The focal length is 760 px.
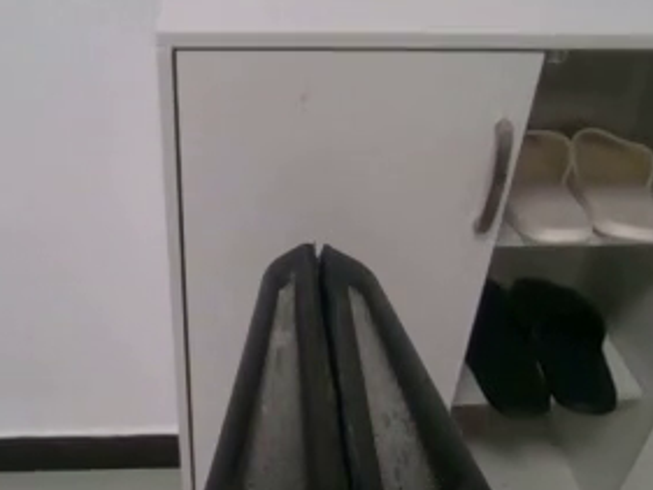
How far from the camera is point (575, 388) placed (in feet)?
2.831

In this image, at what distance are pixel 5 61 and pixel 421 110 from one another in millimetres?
466

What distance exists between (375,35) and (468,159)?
0.125 meters

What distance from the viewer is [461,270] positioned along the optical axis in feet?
2.125

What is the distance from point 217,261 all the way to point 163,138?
0.119 metres

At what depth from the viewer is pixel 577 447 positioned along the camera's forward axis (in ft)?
3.377

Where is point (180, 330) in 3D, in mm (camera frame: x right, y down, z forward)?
(-122, 71, 620)

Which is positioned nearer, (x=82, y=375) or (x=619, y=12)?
(x=619, y=12)

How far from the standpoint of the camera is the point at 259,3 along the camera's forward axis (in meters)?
0.536

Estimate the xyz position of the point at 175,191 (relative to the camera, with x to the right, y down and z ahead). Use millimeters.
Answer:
(-109, -38, 539)

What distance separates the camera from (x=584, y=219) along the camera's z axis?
0.759m

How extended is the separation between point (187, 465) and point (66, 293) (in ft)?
1.094

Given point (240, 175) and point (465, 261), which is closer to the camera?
point (240, 175)

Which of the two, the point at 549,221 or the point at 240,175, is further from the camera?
the point at 549,221

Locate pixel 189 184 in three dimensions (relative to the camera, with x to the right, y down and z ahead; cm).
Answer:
(-10.0, -4.3, 54.7)

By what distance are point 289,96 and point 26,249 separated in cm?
52.1

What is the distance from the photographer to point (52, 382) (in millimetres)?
1034

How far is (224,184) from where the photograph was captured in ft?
1.818

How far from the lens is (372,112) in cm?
54.6

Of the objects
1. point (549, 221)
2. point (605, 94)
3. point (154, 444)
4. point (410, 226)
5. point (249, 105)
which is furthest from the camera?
point (154, 444)

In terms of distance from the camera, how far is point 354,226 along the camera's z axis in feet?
1.967

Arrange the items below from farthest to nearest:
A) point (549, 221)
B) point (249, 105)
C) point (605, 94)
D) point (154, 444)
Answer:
point (154, 444), point (605, 94), point (549, 221), point (249, 105)

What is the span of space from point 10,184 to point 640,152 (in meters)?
0.678
